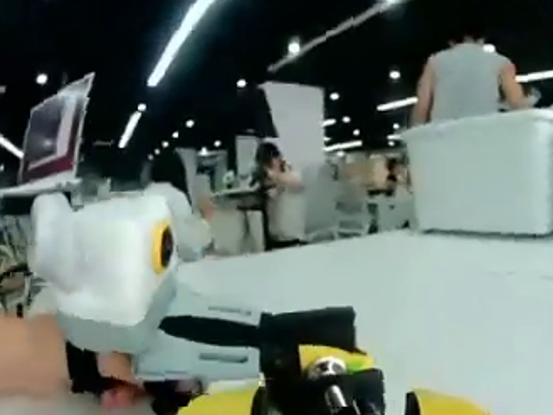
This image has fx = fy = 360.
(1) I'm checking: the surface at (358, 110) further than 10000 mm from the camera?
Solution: No.
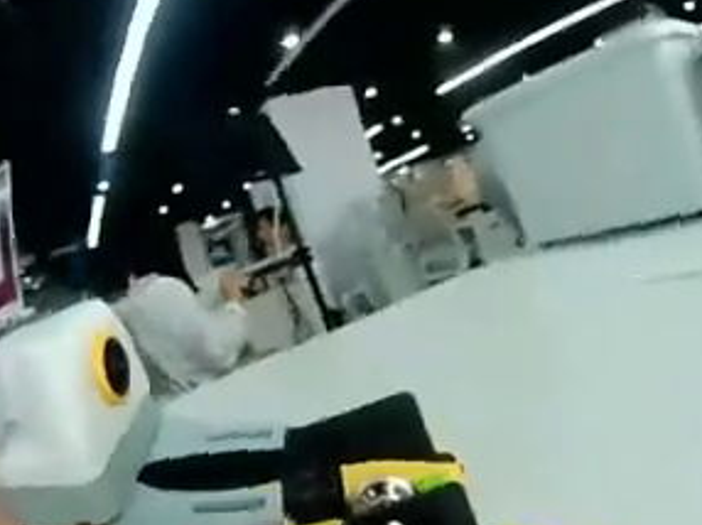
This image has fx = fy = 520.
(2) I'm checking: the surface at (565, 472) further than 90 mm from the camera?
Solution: Yes.
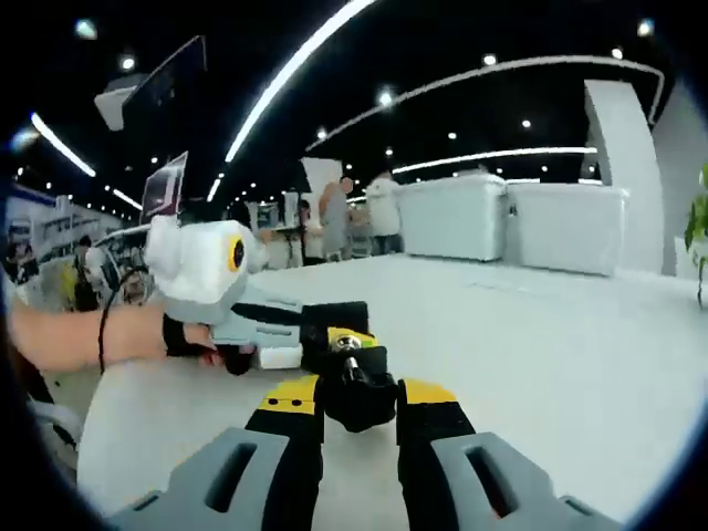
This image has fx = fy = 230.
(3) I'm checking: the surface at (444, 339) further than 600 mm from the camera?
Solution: No.
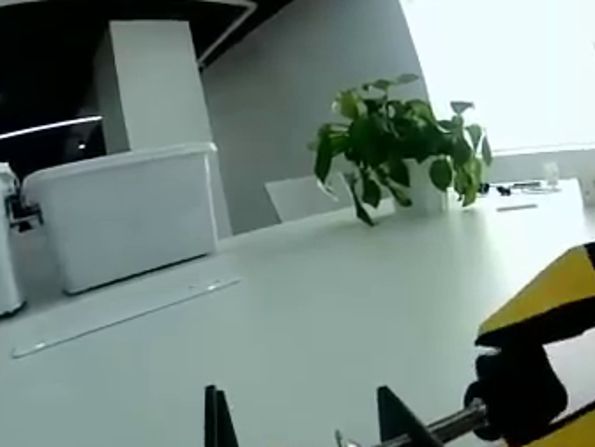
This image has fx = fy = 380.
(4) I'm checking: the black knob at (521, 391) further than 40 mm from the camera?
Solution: Yes.
